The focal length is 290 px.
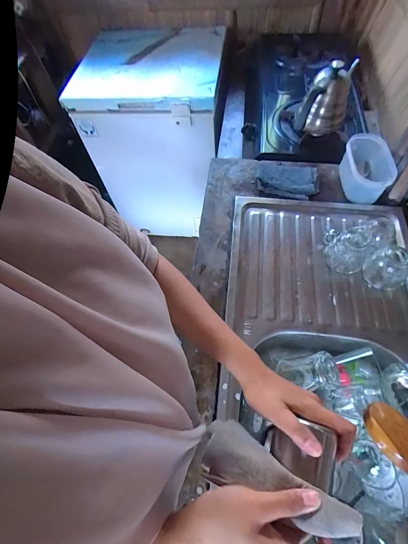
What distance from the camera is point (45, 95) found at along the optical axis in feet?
4.445

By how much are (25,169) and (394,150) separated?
0.811 m

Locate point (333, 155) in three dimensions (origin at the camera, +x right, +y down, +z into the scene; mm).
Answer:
(365, -329, 825)

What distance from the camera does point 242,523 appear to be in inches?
9.92

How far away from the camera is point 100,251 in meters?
0.240

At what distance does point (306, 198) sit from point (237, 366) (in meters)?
0.534

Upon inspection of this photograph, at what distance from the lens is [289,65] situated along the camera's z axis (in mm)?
1127

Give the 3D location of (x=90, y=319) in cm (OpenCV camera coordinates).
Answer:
(-7.7, 3.2, 19.9)

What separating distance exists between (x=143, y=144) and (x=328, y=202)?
0.880 metres

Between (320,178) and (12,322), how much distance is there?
0.784m

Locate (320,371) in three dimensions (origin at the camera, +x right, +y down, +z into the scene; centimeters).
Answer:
(21.7, 18.4, 54.4)

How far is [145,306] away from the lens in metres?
0.268

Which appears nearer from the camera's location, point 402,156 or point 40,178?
point 40,178

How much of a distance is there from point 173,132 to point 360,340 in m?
1.034

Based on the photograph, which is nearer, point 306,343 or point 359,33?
point 306,343

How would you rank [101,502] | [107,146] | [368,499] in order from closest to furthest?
[101,502], [368,499], [107,146]

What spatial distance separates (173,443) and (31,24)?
1852 millimetres

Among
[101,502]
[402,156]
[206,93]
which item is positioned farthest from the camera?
[206,93]

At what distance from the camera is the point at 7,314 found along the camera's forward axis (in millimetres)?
158

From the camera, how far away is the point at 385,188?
671mm

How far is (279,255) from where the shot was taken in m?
0.676

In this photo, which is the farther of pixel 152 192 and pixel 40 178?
pixel 152 192

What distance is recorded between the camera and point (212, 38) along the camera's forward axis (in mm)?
1234
